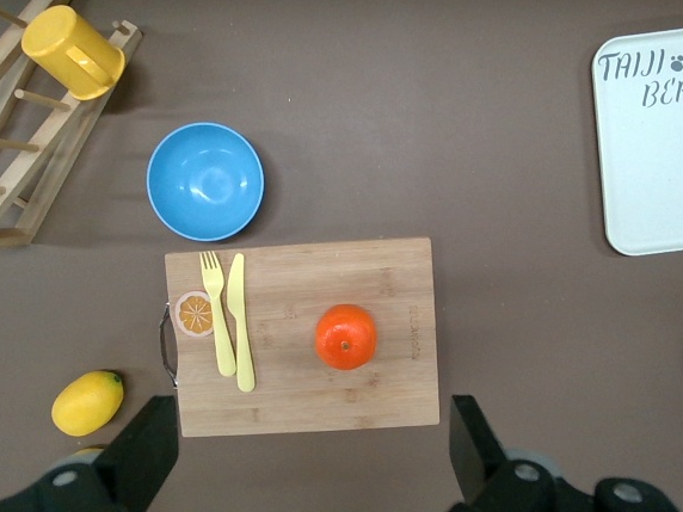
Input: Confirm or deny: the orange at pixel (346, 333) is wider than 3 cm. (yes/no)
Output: Yes.
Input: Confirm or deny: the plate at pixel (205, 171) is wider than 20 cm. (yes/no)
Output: No.
